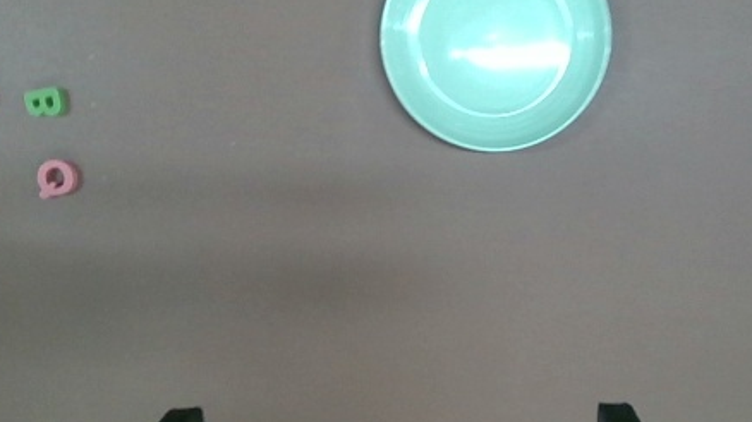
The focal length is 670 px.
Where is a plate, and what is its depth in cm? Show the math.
Location: (497, 30)
Edges: (380, 36), (610, 36)
Apparent span = 610 − 380 = 230 px
Actual span ≈ 19.9 cm
Depth = focal length × actual span ÷ apparent span = 670 × 19.9 ÷ 230 = 58.0 cm
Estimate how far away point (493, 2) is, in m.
0.59
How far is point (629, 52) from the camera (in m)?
0.60
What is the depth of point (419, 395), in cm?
62.6
